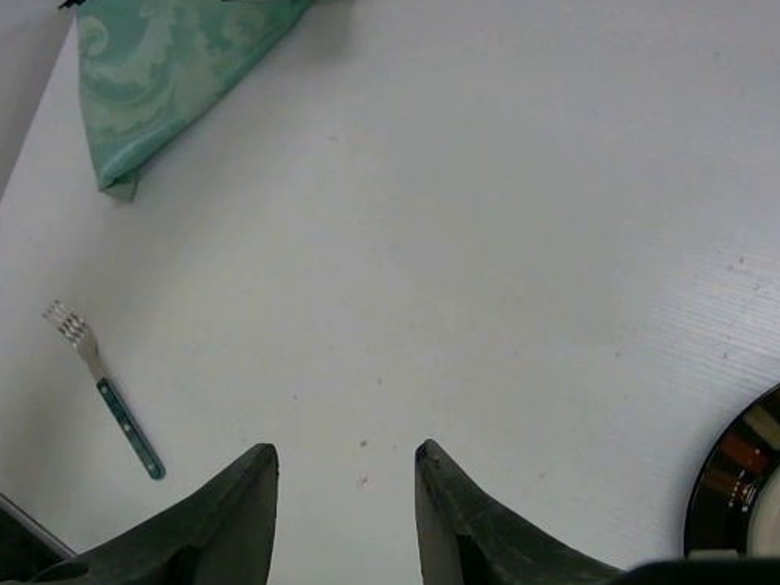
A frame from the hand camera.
Distance from the claw tips to the plate near x=776, y=492 is estimated at 30 centimeters.
